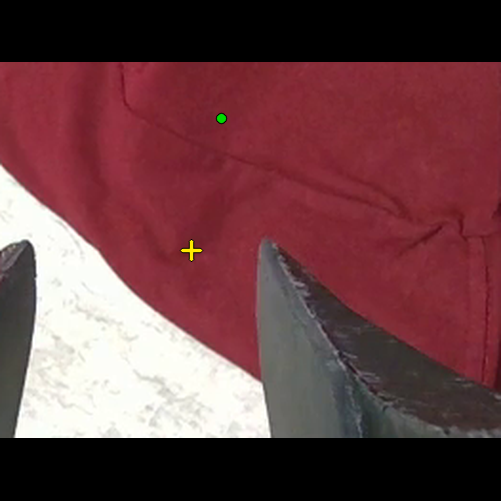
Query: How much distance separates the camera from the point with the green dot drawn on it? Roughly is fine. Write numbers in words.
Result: twenty-nine centimetres
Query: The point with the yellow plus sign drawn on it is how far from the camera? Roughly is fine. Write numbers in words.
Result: thirty centimetres
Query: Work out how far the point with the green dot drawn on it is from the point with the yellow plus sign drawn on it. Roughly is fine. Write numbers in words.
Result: five centimetres
